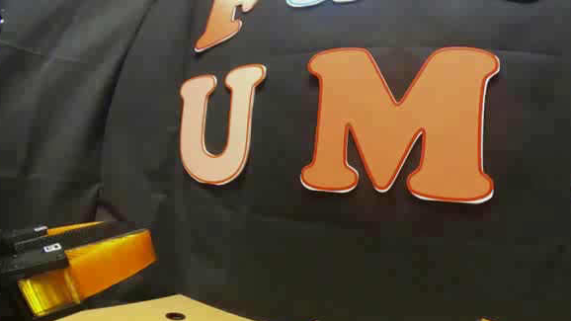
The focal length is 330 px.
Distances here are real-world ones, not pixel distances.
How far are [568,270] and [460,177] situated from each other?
0.292 metres

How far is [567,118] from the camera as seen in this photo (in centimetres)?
36.7

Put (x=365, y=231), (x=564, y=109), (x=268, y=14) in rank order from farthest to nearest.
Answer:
1. (x=268, y=14)
2. (x=365, y=231)
3. (x=564, y=109)

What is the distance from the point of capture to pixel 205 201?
78.3 cm

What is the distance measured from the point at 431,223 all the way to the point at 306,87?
383 millimetres

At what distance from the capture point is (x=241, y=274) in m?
0.737

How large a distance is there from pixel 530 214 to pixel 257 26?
74.5 centimetres

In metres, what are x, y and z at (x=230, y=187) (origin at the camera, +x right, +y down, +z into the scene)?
(-0.130, 0.066, 0.733)

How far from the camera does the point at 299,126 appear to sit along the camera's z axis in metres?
0.630

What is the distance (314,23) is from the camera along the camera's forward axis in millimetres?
628

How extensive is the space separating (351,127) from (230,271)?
0.499 m

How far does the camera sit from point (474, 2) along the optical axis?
464mm

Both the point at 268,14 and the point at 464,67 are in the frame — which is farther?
the point at 268,14

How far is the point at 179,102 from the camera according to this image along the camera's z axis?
834mm

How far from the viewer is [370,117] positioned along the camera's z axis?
0.546 meters

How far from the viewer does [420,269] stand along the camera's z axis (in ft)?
1.665

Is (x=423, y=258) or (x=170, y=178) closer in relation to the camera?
(x=423, y=258)

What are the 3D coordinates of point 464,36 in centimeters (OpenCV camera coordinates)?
(30.2, -27.3, 47.3)

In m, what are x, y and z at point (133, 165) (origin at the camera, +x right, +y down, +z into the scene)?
(-0.496, 0.004, 0.933)

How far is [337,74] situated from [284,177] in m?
0.254

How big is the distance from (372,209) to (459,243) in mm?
173

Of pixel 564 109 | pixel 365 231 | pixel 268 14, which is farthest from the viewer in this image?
pixel 268 14
